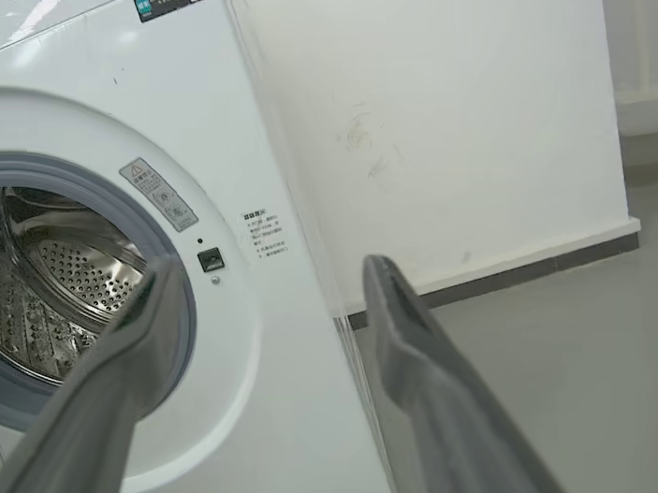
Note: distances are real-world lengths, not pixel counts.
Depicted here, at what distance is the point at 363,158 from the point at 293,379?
643 millimetres

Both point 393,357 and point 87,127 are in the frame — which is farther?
point 87,127

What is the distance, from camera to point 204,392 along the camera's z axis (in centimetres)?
51.8

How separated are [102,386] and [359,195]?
1.01 meters

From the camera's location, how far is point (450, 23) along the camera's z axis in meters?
0.96

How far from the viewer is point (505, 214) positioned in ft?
3.61

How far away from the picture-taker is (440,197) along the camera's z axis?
107.5 centimetres

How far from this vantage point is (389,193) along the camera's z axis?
106.5cm

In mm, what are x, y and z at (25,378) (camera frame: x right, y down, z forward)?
(-402, 176, 565)

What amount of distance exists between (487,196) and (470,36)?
1.106 ft

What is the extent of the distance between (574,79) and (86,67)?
98.2 centimetres

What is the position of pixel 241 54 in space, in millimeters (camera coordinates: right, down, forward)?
(-74, -161, 382)

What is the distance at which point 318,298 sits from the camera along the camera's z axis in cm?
46.7

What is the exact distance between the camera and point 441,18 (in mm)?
954

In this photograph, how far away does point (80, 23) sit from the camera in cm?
36.2

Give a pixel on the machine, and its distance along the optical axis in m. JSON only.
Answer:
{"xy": [247, 436], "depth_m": 0.523}

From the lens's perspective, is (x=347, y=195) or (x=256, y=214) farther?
(x=347, y=195)
